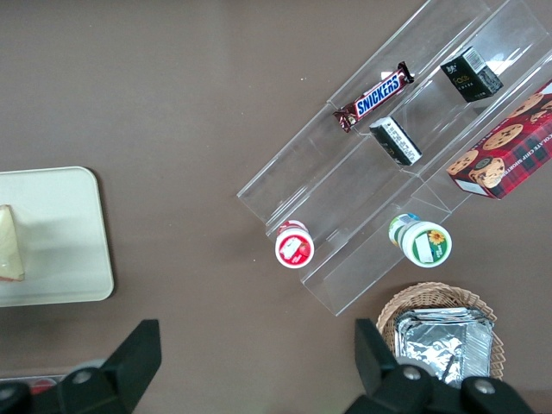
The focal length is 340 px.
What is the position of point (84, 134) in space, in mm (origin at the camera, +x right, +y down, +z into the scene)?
(-342, -122, 598)

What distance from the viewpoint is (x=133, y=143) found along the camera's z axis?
1.966 ft

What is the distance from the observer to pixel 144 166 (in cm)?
60.5

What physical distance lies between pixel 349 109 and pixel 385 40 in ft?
0.512

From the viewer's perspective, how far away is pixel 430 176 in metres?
0.552

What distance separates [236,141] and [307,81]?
15.7cm

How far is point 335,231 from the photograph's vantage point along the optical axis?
2.017 feet

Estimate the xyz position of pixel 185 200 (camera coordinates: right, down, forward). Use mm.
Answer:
(-171, -7, 613)

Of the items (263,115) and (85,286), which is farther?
(85,286)

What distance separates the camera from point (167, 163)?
23.74 inches

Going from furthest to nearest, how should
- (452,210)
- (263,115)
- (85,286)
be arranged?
(85,286) → (263,115) → (452,210)

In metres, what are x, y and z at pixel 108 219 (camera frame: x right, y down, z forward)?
(-0.313, 0.027, 0.622)

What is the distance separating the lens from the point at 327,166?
601 millimetres

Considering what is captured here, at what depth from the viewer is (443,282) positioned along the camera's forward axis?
24.64 inches

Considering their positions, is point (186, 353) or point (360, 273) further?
point (186, 353)

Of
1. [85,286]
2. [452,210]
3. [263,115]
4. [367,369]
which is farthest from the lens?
[85,286]

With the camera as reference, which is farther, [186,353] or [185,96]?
[186,353]

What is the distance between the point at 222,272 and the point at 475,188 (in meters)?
0.431

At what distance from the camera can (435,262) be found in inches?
15.11

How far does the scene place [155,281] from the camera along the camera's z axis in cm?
63.8

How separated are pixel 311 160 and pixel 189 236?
260 mm

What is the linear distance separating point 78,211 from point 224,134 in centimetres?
30.0

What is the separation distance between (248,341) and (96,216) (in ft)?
1.188
